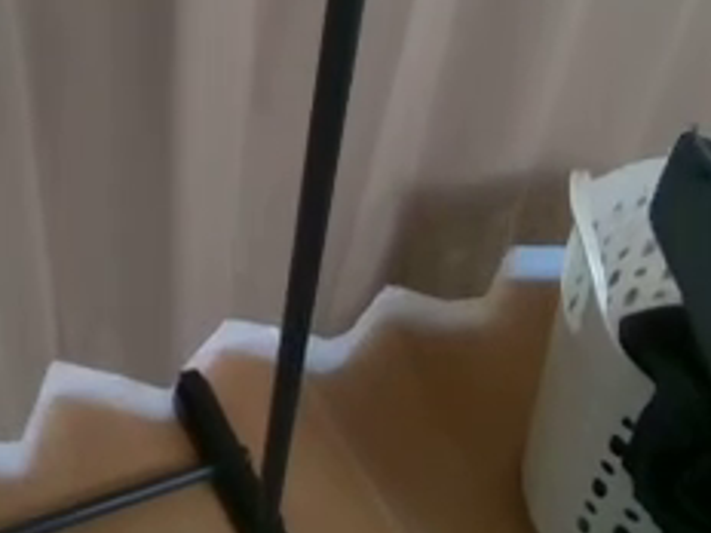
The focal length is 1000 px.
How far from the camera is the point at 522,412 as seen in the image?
121.9 centimetres

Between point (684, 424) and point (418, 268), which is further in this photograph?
point (418, 268)

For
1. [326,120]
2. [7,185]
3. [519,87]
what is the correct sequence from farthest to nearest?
[519,87], [7,185], [326,120]

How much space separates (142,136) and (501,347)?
586mm

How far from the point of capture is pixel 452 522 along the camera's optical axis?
109.5 cm

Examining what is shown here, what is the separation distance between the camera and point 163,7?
81.0 cm

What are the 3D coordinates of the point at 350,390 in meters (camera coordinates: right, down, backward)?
(-0.010, 0.147, -1.207)

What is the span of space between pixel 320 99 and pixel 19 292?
43.7 centimetres

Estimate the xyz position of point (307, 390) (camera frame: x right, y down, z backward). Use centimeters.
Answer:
(-6.0, 14.6, -119.6)

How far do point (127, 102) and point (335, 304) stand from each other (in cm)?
42.3

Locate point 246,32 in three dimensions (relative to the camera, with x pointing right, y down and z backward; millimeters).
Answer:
(-99, -211, -885)

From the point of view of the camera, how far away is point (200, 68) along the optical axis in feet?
2.879

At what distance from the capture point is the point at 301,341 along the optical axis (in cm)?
79.8

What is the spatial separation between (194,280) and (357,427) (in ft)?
0.858

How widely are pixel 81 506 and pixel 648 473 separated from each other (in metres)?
0.568

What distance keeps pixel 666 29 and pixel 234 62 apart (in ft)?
1.750

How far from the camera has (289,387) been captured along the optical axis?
0.842 meters

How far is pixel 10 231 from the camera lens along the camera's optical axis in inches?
34.53

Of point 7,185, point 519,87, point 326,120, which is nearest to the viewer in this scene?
point 326,120

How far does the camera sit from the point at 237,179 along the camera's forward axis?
102.8 cm

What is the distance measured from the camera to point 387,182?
43.94 inches

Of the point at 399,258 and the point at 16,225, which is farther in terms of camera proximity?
the point at 399,258
